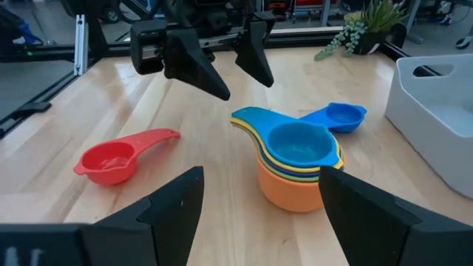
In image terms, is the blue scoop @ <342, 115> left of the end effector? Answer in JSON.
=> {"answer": false}
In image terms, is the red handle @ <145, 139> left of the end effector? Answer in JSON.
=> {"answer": true}
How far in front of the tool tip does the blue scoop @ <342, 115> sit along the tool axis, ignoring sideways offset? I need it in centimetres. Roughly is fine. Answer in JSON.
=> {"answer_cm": 24}
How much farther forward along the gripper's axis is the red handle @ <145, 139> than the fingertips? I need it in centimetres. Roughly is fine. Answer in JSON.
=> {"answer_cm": 19}
